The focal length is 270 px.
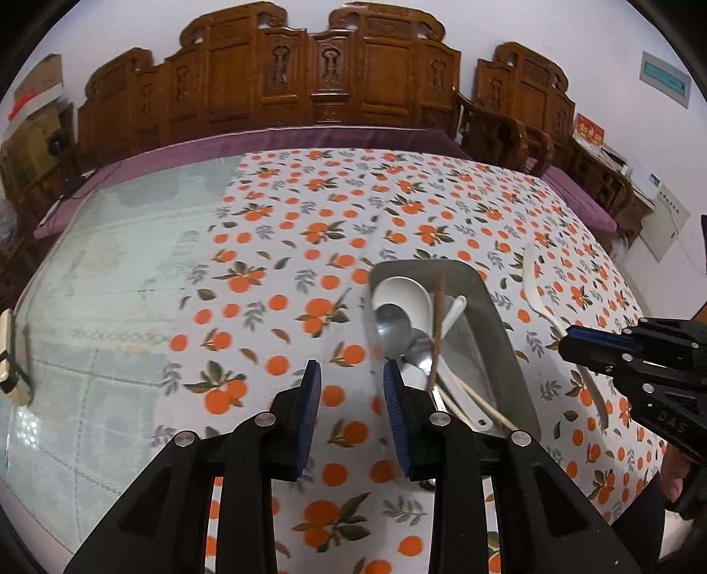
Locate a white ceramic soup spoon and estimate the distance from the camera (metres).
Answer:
(404, 289), 0.253 metres

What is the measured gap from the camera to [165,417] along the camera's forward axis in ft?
0.65

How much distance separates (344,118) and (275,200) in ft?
2.88

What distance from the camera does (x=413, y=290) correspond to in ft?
0.82

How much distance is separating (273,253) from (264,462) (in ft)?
0.99

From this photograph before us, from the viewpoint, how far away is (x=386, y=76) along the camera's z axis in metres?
0.89

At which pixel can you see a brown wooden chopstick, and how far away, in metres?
(438, 327), 0.257 metres

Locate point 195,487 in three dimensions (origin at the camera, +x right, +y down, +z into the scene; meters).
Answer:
(-0.043, 0.051, 0.052)

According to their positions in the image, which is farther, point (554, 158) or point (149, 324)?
point (554, 158)

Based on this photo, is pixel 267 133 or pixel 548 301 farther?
pixel 267 133

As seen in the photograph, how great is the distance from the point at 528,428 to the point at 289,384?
21.7 centimetres

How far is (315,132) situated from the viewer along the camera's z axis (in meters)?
0.92

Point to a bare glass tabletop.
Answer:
[111, 265]

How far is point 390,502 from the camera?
17.7 cm

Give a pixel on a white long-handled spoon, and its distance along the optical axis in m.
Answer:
(455, 309), 0.284 m

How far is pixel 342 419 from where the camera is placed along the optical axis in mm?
221

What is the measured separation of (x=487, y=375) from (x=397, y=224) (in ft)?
0.81

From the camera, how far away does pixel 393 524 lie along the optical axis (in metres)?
0.16

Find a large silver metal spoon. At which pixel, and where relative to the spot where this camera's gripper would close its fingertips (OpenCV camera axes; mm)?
(393, 327), offset (37, -11, 112)

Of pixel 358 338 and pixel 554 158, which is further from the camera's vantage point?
pixel 554 158

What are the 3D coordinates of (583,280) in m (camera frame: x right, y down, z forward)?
(0.416, -0.037, 0.360)

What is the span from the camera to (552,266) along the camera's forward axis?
1.220 ft
